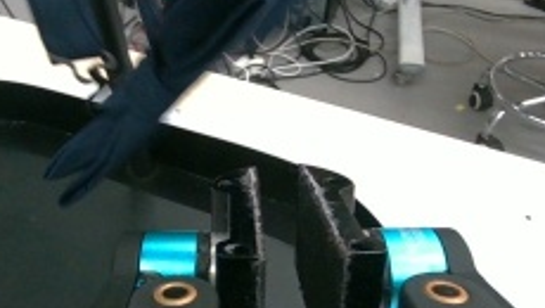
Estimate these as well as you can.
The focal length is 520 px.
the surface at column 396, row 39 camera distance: 1.73 meters
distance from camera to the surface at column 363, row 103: 1.48 meters
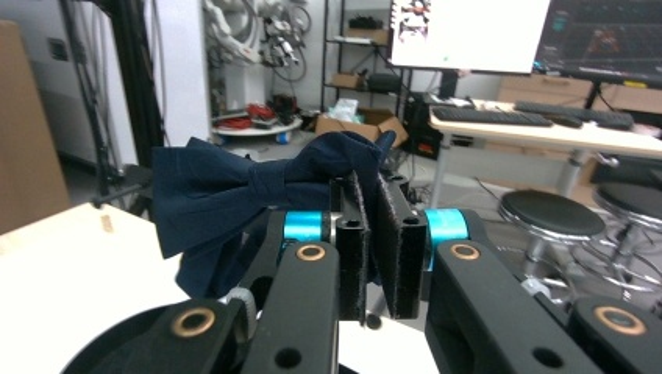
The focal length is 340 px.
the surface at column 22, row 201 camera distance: 1.52 meters
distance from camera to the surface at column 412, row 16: 1.42 meters
